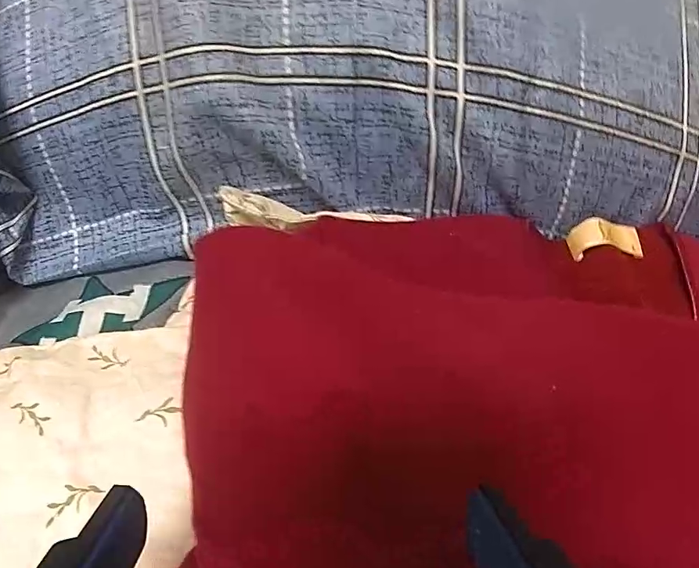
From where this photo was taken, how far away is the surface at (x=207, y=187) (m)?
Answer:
Approx. 0.249 m
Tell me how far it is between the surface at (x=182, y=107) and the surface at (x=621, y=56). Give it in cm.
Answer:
Approx. 23.0 cm
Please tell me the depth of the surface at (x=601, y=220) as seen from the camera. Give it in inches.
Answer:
Approx. 9.4 in
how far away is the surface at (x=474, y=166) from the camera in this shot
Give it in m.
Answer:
Approx. 0.240 m
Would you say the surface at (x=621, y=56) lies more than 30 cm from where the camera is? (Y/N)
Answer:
N
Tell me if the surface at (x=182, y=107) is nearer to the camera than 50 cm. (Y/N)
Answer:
Y
